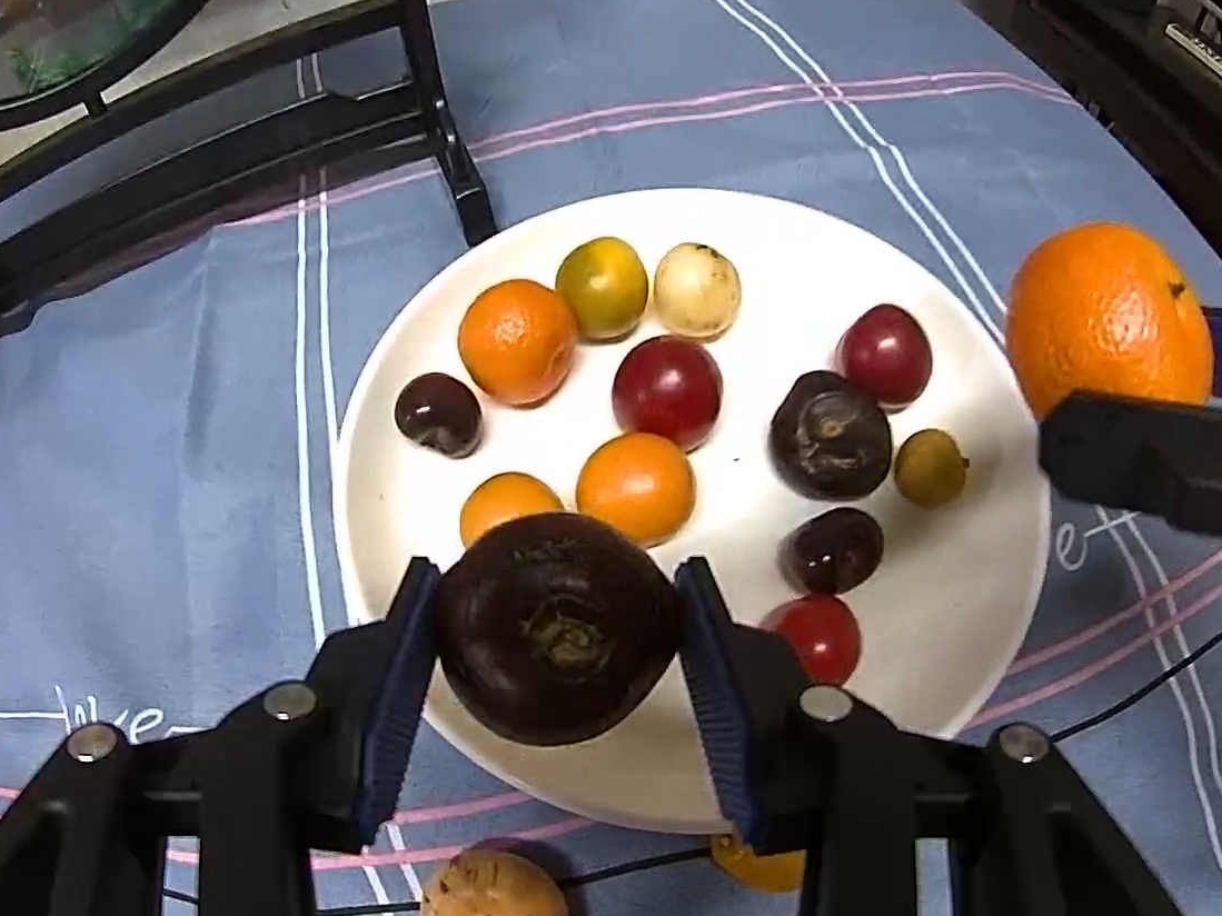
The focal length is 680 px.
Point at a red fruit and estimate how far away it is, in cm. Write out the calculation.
Pixel: (668, 382)
Edges: (617, 371), (719, 406)
Size in the image = √((719 − 617)² + (406 − 371)²) = 108 px
Physical size ≈ 3.7 cm
Depth = focal length × physical size ÷ size in the image = 680 × 3.7 ÷ 108 = 23.3 cm
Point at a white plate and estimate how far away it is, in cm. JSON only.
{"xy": [946, 604], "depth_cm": 20.0}
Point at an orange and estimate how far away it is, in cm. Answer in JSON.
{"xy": [1108, 317], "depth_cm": 7.8}
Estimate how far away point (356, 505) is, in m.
0.224
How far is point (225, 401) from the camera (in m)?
0.289
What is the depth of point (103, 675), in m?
0.219
